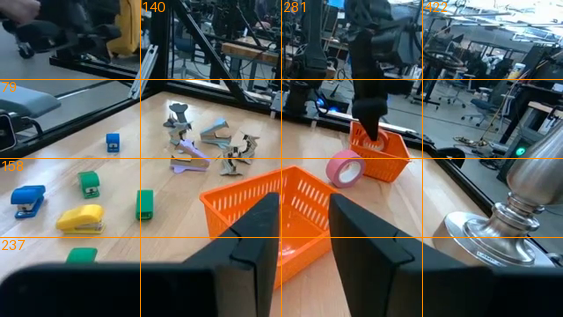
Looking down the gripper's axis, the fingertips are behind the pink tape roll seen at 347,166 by thirty-four centimetres.
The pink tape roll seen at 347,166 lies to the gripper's right.
